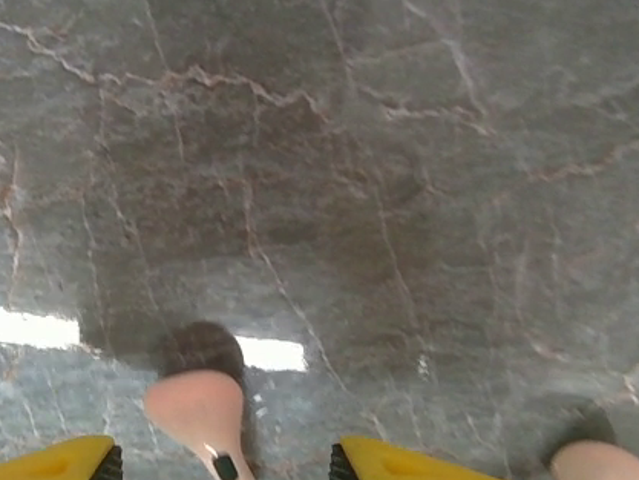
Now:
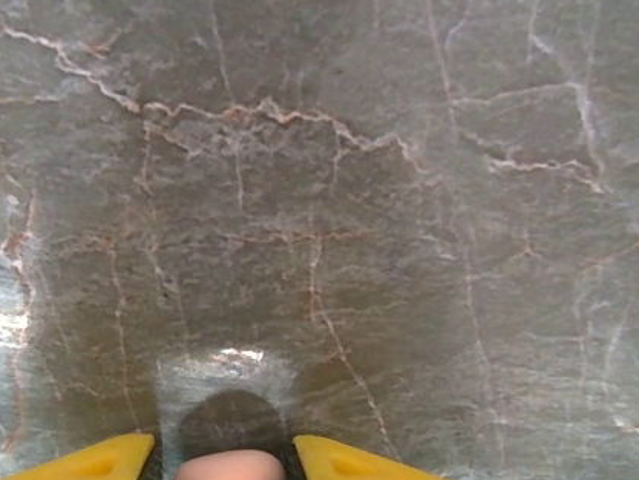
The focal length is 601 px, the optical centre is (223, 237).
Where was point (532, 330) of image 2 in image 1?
[445, 261]
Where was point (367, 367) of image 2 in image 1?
[303, 298]
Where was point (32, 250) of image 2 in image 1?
[18, 201]
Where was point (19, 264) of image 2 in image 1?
[8, 213]
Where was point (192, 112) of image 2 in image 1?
[136, 80]
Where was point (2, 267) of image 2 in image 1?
out of view
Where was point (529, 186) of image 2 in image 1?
[423, 131]
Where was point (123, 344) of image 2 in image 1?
[96, 280]
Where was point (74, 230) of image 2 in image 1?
[50, 183]
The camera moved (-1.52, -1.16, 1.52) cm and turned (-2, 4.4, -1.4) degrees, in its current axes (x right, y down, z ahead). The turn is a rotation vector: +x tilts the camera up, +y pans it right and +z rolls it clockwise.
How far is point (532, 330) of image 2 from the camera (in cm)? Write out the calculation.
Same point in image 1: (445, 261)
Lens distortion: small
Without the rotation = (445, 261) rotated by (2, -4.4, 1.4) degrees = (393, 244)
Parallax in x = 393 - 532 = -139 px
Pixels from centre = 393 - 223 = 170 px
Depth = (focal length * move right - pixels from centre * move ahead) / parallax = (601 * (-1.52) - 170 * 1.52) / (-139) = (-913.52 - 258.4) / (-139) = -1171.92 / (-139) = 8.4 cm
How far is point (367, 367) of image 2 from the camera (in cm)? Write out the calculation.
Same point in image 1: (303, 298)
Lens distortion: small
Without the rotation = (303, 298) rotated by (2, -4.4, 1.4) degrees = (255, 278)
Parallax in x = 255 - 367 = -112 px
Pixels from centre = 255 - 223 = 32 px
Depth = (focal length * move right - pixels from centre * move ahead) / parallax = (601 * (-1.52) - 32 * 1.52) / (-112) = (-913.52 - 48.64) / (-112) = -962.16 / (-112) = 8.6 cm
